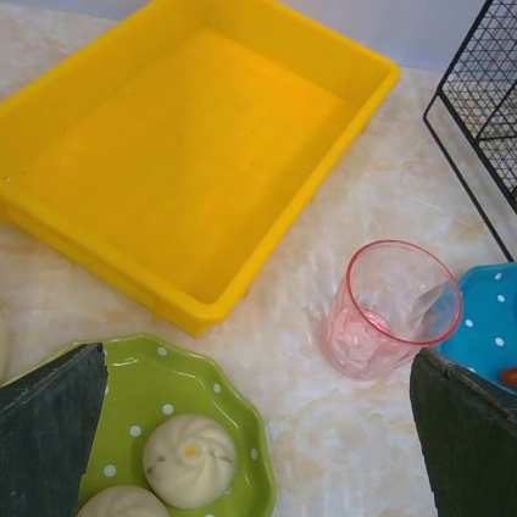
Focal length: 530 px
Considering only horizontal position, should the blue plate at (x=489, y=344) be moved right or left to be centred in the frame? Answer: left
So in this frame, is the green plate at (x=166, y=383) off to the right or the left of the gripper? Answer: left
